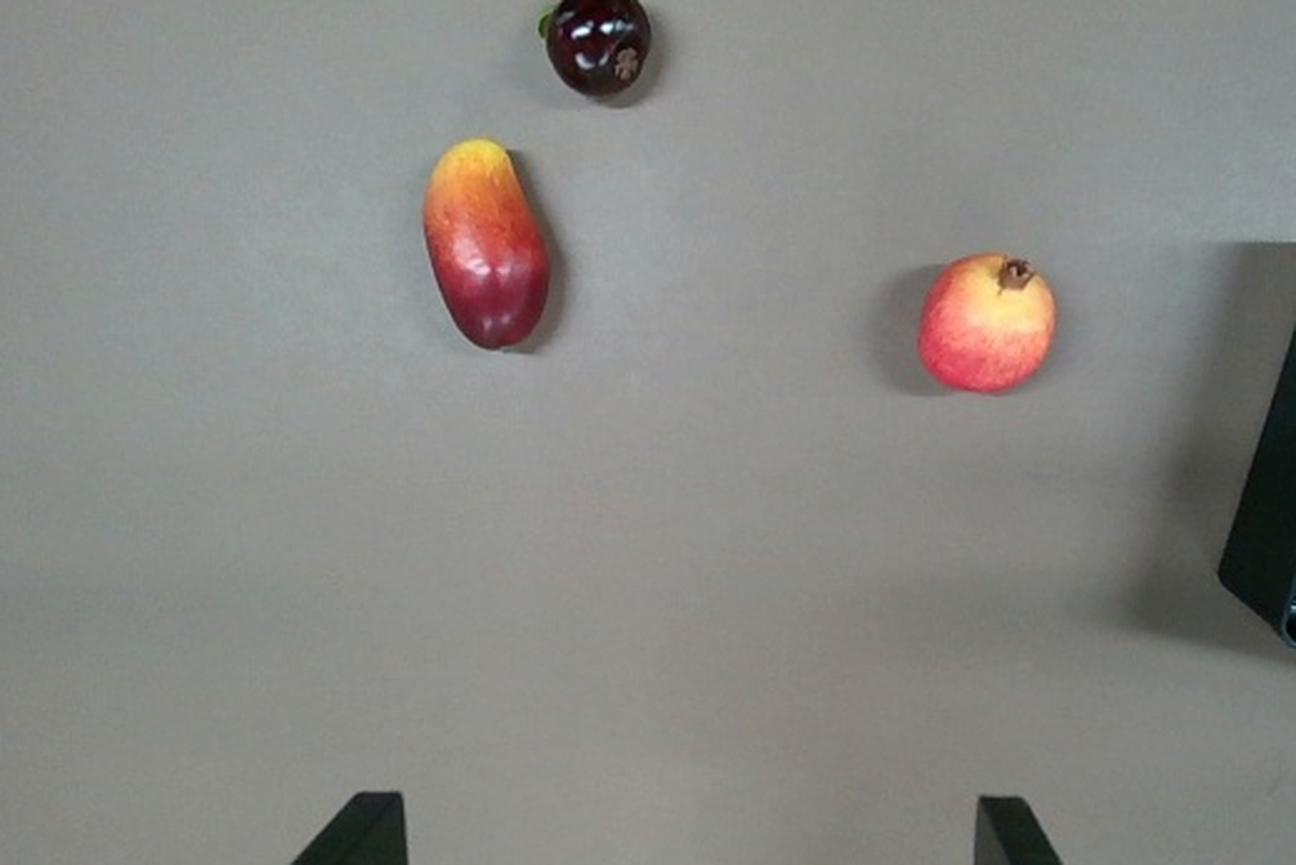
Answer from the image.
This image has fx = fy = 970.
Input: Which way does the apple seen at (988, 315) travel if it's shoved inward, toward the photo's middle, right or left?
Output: left
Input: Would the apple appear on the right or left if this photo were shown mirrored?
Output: left
